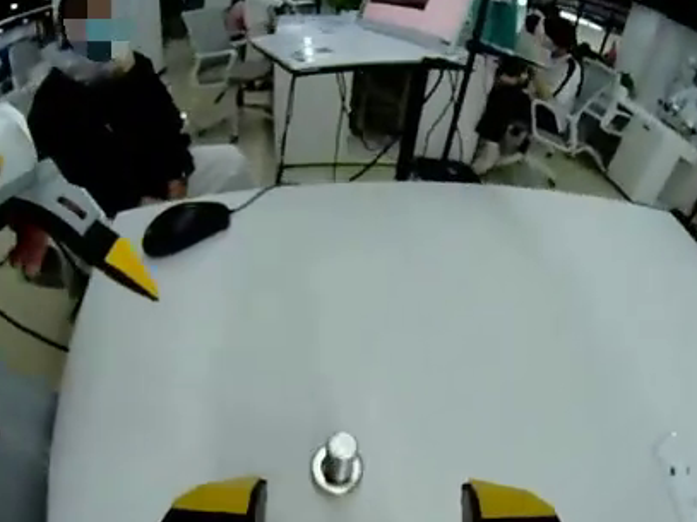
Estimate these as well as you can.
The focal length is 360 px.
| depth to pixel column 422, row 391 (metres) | 0.278 |
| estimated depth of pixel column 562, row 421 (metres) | 0.258 |
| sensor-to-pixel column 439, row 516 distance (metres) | 0.202 |
